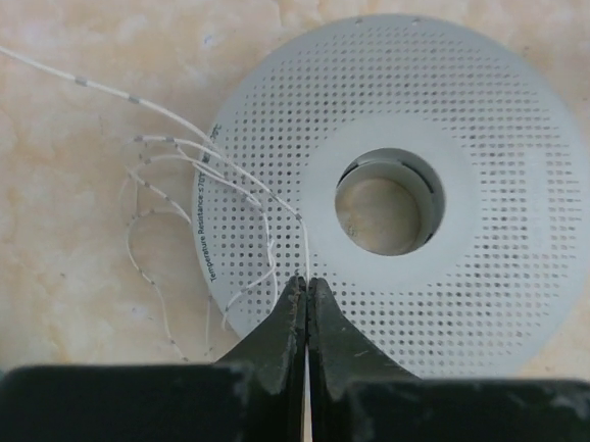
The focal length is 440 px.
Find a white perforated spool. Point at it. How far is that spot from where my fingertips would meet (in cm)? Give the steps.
Where the fingertips would meet: at (309, 291), depth ~ 14.9 cm
White perforated spool: at (402, 83), depth ~ 22.5 cm
Ahead = object depth - fingertip depth = 22.5 - 14.9 = 7.6 cm
Right of the fingertips ~ 4.8 cm
Down from the fingertips ~ -9.6 cm
Distance = sqrt(ahead**2 + right**2 + down**2) = sqrt(7.6**2 + 4.8**2 + (-9.6)**2) = 13.2 cm
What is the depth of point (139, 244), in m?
0.291
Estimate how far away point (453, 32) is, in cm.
22.7
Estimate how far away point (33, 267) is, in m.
0.293
